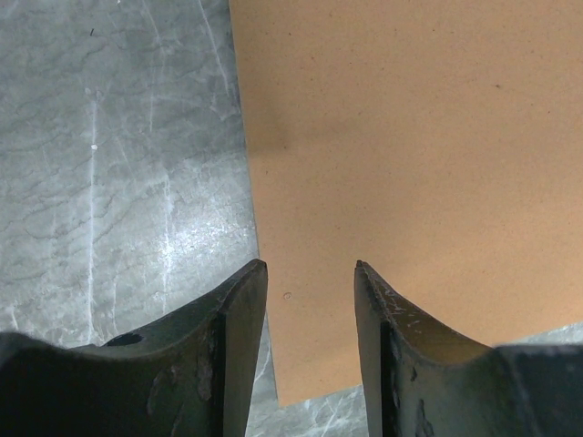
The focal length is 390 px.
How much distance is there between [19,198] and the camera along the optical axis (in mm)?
195

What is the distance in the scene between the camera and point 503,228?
26.6 cm

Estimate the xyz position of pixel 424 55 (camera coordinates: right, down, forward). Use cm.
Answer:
(7.3, -8.9, 20.9)

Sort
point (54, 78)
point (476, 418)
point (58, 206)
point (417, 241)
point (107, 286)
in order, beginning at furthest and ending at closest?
point (417, 241), point (107, 286), point (58, 206), point (54, 78), point (476, 418)

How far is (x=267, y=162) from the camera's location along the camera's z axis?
213 millimetres

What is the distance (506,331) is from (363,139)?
211 mm

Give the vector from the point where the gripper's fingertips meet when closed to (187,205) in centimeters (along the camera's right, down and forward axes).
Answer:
(-6.2, -2.5, 6.4)

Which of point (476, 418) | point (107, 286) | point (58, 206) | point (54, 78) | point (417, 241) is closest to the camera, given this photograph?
point (476, 418)

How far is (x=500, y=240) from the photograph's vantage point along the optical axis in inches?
10.60

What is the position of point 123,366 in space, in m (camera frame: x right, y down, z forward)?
(-0.019, 0.017, 0.046)

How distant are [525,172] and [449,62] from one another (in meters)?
0.097

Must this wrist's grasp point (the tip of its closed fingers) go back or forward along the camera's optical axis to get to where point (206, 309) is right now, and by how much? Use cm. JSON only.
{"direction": "back", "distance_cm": 5.3}

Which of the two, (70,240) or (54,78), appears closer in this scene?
(54,78)

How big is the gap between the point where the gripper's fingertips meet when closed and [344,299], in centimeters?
11.8

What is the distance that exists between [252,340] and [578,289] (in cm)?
31.5

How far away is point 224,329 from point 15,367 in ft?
0.176

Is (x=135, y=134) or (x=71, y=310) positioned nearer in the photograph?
(x=135, y=134)

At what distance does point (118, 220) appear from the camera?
209mm

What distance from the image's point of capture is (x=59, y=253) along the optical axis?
0.209m

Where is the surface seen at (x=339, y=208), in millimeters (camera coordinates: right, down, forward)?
(29, -6, 233)

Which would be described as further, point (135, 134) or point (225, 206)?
point (225, 206)

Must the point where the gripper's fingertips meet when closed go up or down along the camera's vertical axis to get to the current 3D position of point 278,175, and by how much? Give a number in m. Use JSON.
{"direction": "up", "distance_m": 0.042}

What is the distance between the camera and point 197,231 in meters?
0.220

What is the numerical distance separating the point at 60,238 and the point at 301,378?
17.4 cm

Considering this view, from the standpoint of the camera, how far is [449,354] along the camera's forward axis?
6.5cm

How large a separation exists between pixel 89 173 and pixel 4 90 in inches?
1.82

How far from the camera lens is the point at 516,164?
0.815 ft
